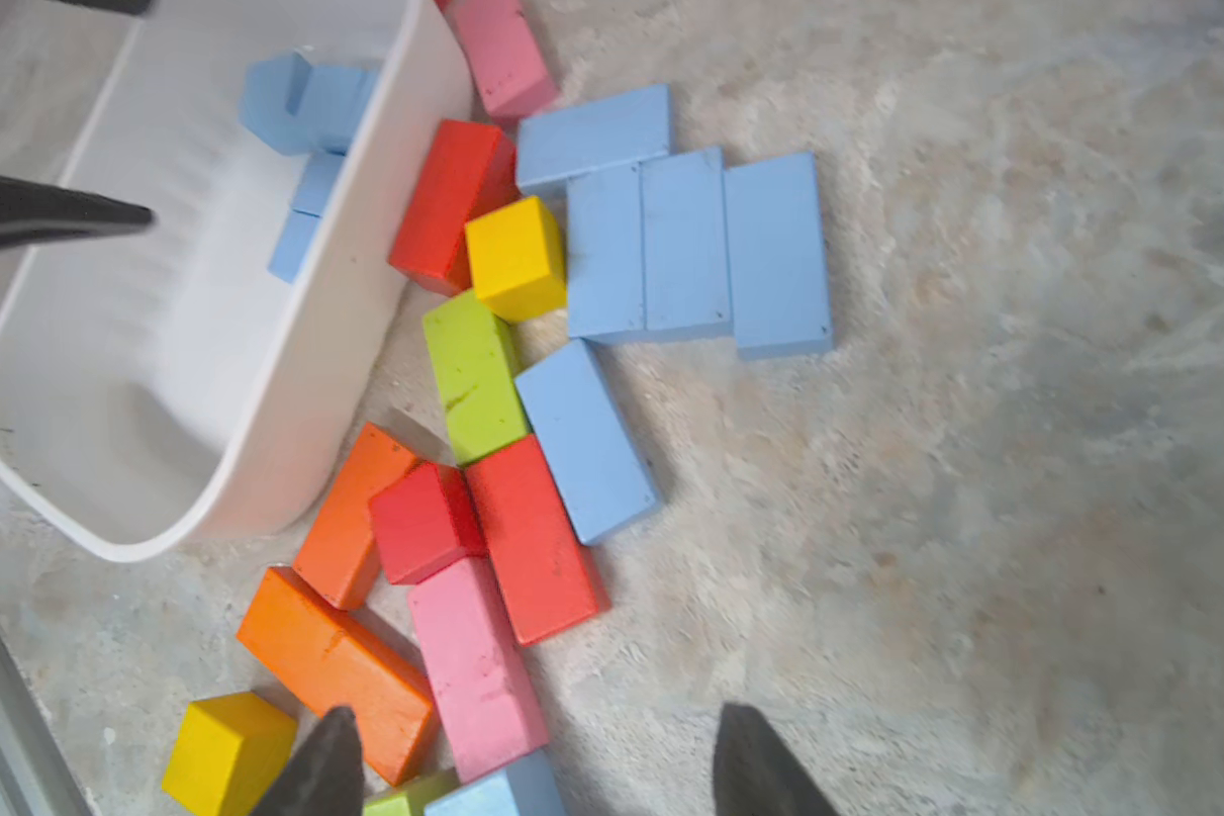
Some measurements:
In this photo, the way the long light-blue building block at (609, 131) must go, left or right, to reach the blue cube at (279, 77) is left.
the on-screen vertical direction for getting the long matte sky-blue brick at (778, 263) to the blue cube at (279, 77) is up
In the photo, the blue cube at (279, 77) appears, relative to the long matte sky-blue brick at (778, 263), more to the left.
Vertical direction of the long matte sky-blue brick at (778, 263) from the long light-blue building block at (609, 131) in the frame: down
